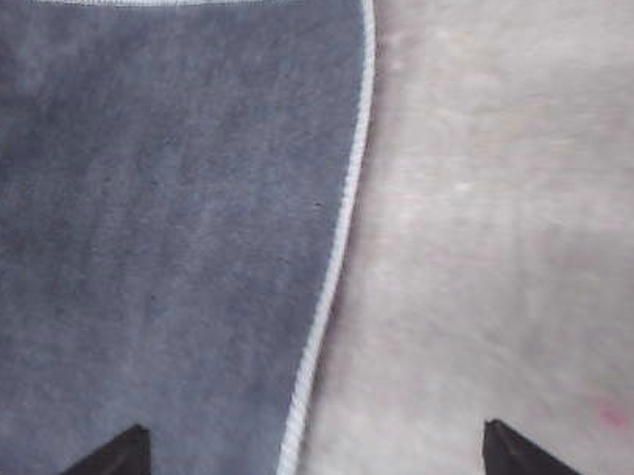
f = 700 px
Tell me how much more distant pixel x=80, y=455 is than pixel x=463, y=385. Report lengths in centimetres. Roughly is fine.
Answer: Pixel x=80, y=455 is farther by 6cm.
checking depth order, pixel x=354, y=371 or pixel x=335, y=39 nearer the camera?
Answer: Pixel x=354, y=371 is nearer the lens.
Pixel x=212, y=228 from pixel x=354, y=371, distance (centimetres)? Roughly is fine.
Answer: Approximately 9cm.
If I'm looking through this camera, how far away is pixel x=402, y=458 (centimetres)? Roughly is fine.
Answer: I'd say 24cm.
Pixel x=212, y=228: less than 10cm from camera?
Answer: no
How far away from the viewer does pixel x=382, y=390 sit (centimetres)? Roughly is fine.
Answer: 25cm or so.
